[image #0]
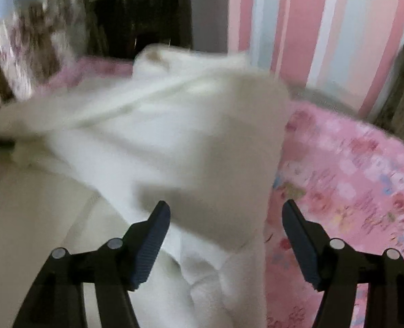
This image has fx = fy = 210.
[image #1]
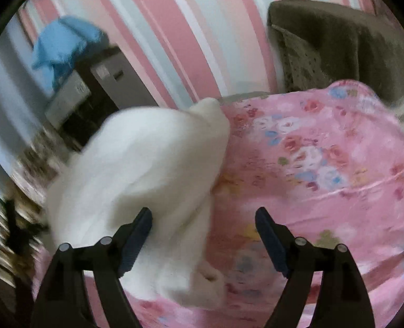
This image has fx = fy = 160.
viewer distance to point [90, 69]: 38.9 centimetres
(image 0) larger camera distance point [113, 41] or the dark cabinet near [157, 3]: point [113, 41]
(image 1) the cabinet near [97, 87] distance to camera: 42.5 centimetres
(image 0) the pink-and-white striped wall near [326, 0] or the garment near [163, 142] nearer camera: the garment
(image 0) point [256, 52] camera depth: 68.7 centimetres
